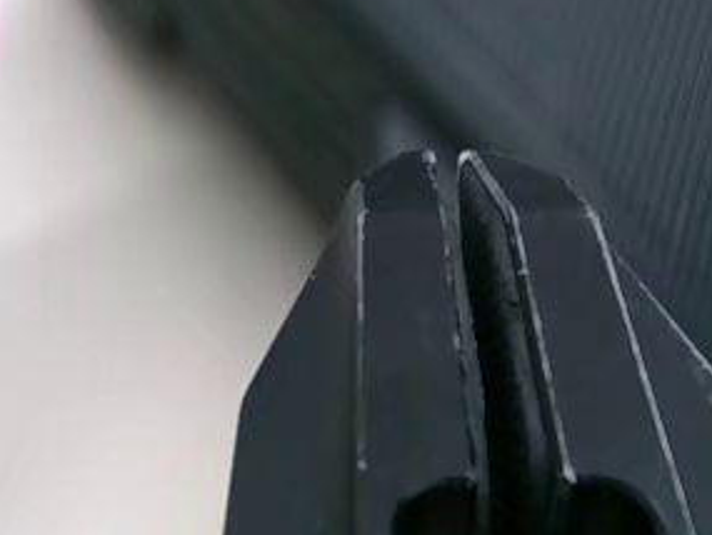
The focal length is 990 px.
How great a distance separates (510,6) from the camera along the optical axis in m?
0.144

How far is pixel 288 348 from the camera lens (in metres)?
0.067

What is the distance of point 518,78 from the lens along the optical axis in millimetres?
138

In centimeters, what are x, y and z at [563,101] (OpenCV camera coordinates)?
(3.0, -2.4, 13.7)

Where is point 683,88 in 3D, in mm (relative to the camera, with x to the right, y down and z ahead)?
(49, -27, 142)

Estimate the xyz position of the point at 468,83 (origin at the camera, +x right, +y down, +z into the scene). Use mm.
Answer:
(16, -26, 136)

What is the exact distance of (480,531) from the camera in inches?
2.36

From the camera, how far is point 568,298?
6.7cm

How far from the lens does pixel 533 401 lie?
6.2 centimetres

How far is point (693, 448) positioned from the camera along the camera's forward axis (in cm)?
6.0

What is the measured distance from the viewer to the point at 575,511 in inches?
2.31

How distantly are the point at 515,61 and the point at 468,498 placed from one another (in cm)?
9.4

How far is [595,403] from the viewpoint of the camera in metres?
0.061
